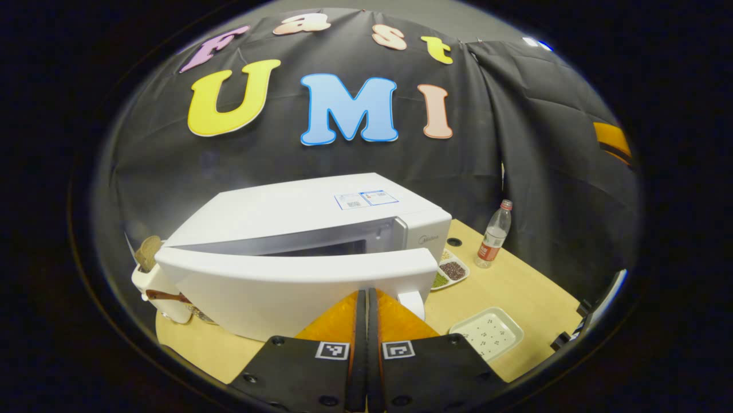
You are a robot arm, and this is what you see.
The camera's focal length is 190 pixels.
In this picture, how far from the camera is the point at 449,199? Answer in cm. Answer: The depth is 80.4 centimetres.
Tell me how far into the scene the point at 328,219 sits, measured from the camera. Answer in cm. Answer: Close to 21.5 centimetres.
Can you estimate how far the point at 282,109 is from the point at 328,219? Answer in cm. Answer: approx 48.6 centimetres
